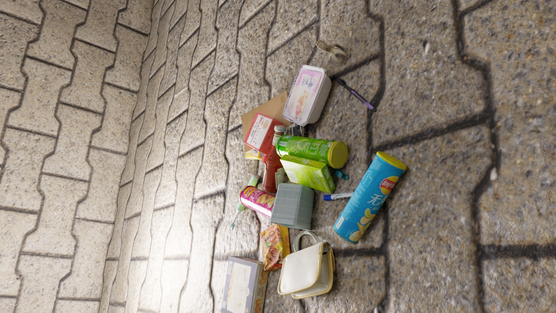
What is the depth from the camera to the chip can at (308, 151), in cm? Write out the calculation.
Edges: (275, 144), (347, 156)
Physical span across the view ≈ 20.0 cm
Span in pixels = √((347 - 275)² + (156 - 144)²) = 73 px
Focal length ≈ 400 px
Depth = focal length · physical span / span in pixels = 400 · 20.0 / 73 = 109.6 cm
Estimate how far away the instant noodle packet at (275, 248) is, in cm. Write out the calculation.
Edges: (273, 224), (278, 268)
Physical span across the view ≈ 13.2 cm
Span in pixels = √((278 - 273)² + (268 - 224)²) = 44 px
Depth = focal length · physical span / span in pixels = 400 · 13.2 / 44 = 120.0 cm
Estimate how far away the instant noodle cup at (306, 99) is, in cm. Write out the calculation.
Edges: (319, 67), (296, 124)
Physical span across the view ≈ 18.0 cm
Span in pixels = √((319 - 296)² + (124 - 67)²) = 61 px
Depth = focal length · physical span / span in pixels = 400 · 18.0 / 61 = 118.0 cm
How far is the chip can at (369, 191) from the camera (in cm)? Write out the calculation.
Edges: (393, 157), (341, 238)
Physical span across the view ≈ 21.8 cm
Span in pixels = √((393 - 341)² + (238 - 157)²) = 96 px
Depth = focal length · physical span / span in pixels = 400 · 21.8 / 96 = 90.8 cm
